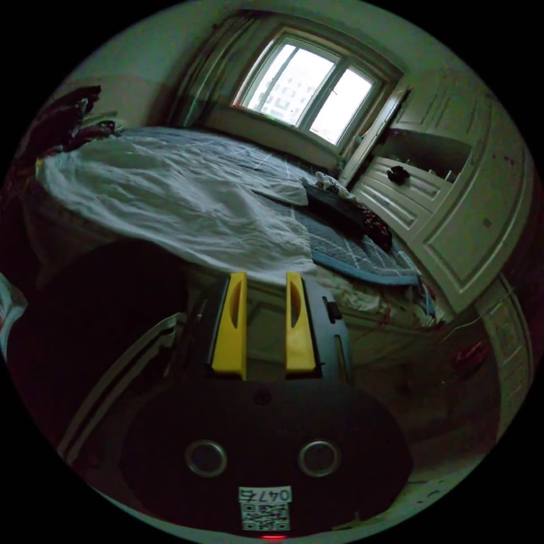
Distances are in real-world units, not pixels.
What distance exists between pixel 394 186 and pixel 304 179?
0.97 metres

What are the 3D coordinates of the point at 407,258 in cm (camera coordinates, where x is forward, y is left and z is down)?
(88.5, -97.3, -12.6)

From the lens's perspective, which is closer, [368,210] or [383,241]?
[383,241]

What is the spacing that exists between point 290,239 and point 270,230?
6.0 cm

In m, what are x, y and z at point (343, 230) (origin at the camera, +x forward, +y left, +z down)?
(0.673, -0.330, -0.209)

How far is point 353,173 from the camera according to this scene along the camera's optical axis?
1694mm

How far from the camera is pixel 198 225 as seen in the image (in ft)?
1.00

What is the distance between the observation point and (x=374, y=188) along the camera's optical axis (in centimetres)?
142.6

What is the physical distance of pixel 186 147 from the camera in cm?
70.4

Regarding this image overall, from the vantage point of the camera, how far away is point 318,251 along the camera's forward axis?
1.451ft

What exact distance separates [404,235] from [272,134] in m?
2.50

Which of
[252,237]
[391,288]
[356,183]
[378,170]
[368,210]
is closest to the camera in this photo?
[252,237]

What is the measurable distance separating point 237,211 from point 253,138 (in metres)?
2.75

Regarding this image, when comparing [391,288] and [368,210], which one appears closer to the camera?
[391,288]

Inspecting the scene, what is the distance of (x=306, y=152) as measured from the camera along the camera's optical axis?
2.22m

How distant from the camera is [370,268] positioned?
0.53 metres

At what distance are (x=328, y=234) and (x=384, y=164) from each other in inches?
69.69

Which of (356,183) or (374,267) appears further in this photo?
(356,183)

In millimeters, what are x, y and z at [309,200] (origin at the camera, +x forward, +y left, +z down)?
(661, -170, -340)

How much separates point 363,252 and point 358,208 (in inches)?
26.42

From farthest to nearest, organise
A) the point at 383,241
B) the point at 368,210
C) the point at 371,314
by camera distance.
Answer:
the point at 368,210 → the point at 383,241 → the point at 371,314

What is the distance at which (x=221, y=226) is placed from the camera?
32.6 cm

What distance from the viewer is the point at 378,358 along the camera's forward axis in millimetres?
820
